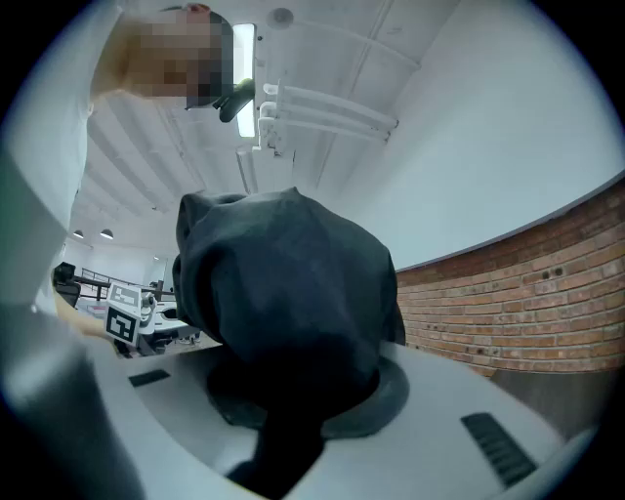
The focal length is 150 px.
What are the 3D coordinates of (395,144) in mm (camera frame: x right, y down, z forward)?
(833, -1101, 1165)

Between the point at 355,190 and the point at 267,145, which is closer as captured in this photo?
the point at 267,145

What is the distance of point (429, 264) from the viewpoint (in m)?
0.942

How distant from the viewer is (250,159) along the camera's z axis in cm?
163.5

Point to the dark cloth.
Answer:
[283,304]

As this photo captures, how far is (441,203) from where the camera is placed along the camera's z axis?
0.750 metres

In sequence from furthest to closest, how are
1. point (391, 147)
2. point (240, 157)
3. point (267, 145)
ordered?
1. point (240, 157)
2. point (267, 145)
3. point (391, 147)

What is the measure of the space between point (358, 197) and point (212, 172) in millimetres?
2833

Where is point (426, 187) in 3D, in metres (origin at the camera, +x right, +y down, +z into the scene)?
(0.836, -0.488, 0.867)

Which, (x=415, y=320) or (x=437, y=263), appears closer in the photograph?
(x=437, y=263)

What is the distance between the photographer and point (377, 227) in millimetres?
1475

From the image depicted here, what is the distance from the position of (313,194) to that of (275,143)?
137.1 centimetres

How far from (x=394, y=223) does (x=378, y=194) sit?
45.0 cm

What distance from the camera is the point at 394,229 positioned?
1.219 meters

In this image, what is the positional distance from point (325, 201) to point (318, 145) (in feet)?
4.004

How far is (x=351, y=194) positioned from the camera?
2192 millimetres

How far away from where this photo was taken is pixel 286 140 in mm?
1802

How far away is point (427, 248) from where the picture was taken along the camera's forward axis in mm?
864
